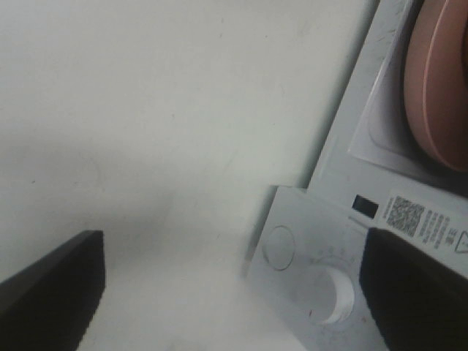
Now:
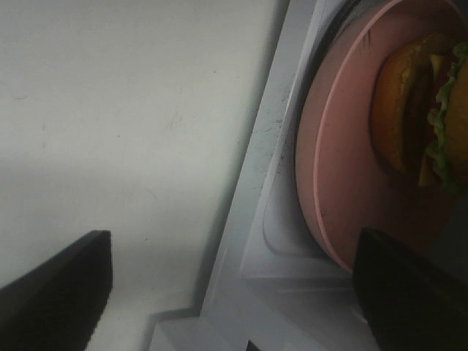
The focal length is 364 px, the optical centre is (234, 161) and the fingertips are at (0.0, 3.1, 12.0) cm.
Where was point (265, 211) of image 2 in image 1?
[372, 108]
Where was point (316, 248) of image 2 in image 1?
[410, 148]
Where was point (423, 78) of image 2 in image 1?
out of view
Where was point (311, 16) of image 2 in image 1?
out of view
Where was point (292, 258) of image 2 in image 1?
[389, 152]
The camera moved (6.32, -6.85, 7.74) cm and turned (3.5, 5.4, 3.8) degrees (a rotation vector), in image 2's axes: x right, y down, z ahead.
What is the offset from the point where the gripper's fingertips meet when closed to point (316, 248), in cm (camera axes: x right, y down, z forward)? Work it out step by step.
Same point in image 1: (410, 148)
Lens distortion: small
Without the rotation = (410, 148) rotated by (-3.5, -5.4, -3.8) degrees = (369, 160)
Parallax in y = 160 - 248 = -88 px
Pixels from centre = 160 - 161 = -1 px
Depth = (focal length · move down - pixels from centre · move ahead) / parallax = (364 · (-6.85) - (-1) · 7.74) / (-88) = (-2493.4 - (-7.74)) / (-88) = -2485.66 / (-88) = 28.2 cm
Right of the camera = (x - centre x) · depth / focal length = (316 - 234) · 28.2 / 364 = 6.4 cm
Down from the camera = (y - centre y) · depth / focal length = (248 - 161) · 28.2 / 364 = 6.7 cm
Offset = (right, down, depth) - fingertips = (6.4, 6.7, 28.2) - (0.0, 3.1, 12.0) = (6.4, 3.6, 16.2) cm
Would the fingertips close on that exact spot? no
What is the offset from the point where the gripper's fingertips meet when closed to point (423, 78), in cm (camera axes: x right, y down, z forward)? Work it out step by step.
Same point in image 1: out of view, so can't triangulate
Estimated depth ≈ 25.5 cm
Right of the camera ≈ 13.1 cm
Down from the camera ≈ -5.7 cm
Offset = (right, down, depth) - fingertips = (13.1, -5.7, 25.5) - (0.0, 3.1, 12.0) = (13.1, -8.8, 13.5) cm
Would the fingertips close on that exact spot? no
